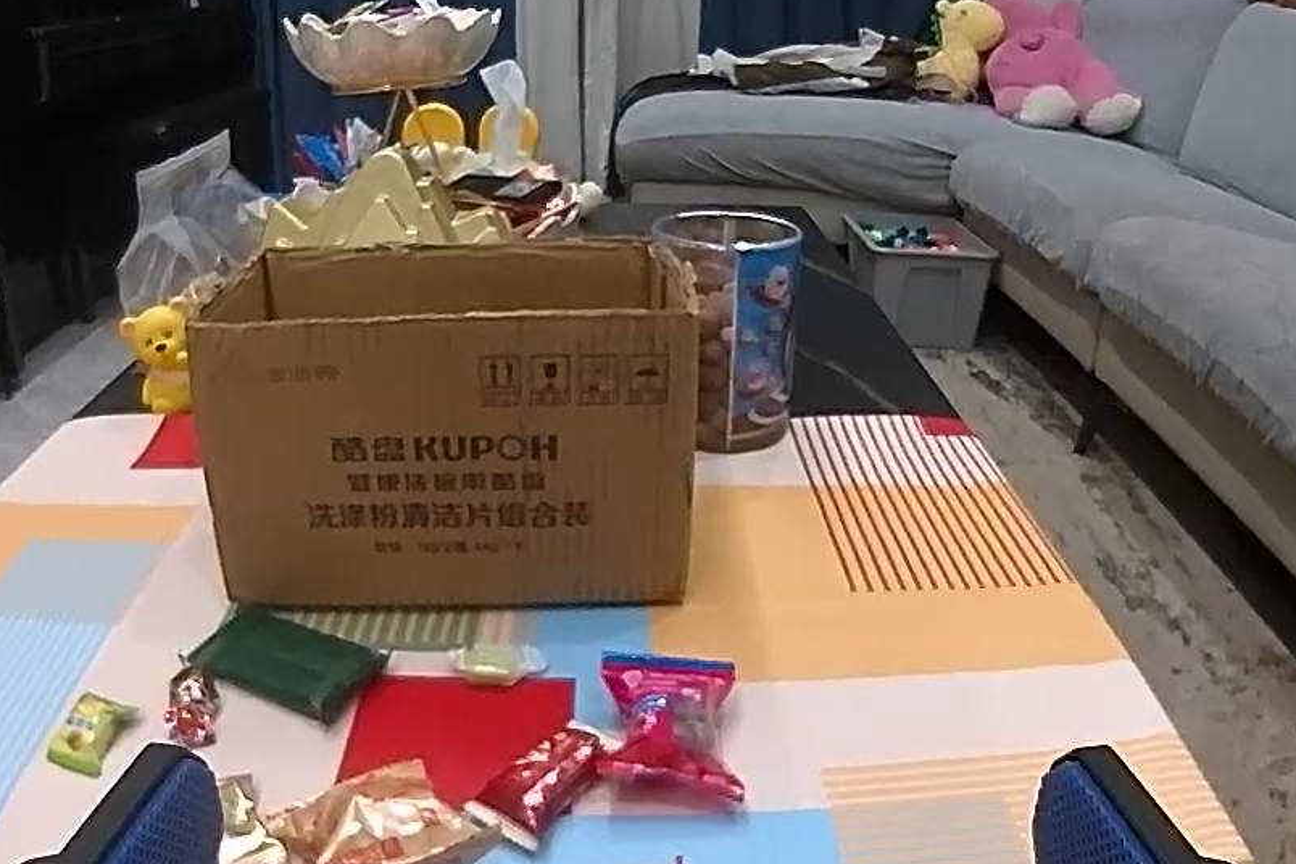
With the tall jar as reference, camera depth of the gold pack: closer.
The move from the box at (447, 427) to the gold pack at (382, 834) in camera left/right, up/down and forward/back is 0.2 centimetres to the left, 13.9 centimetres down and 12.7 centimetres back.
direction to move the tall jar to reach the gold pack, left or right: left
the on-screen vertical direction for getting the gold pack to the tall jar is up
